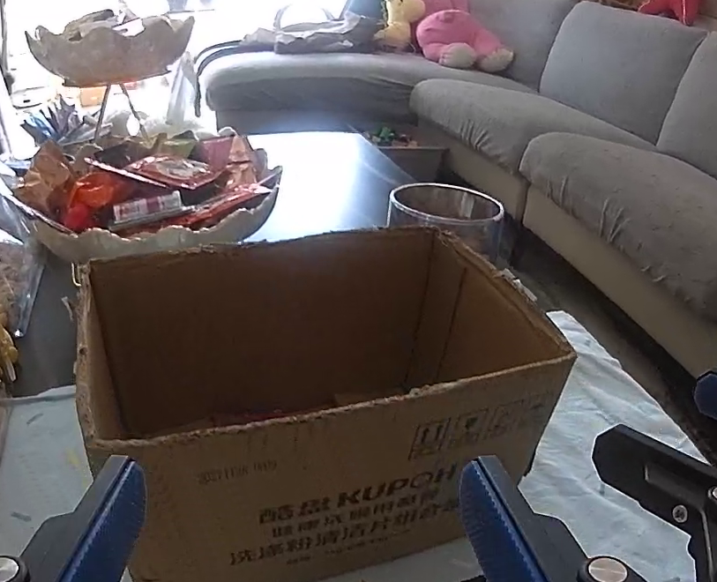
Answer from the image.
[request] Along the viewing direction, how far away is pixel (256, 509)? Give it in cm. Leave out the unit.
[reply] 22.2
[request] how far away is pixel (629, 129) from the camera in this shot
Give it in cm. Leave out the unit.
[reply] 162.9
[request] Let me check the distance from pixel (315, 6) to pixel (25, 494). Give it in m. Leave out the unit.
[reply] 3.644
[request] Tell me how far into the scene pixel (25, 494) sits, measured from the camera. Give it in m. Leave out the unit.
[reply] 0.303
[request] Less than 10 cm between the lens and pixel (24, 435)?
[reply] No.
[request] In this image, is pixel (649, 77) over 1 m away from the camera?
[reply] Yes.
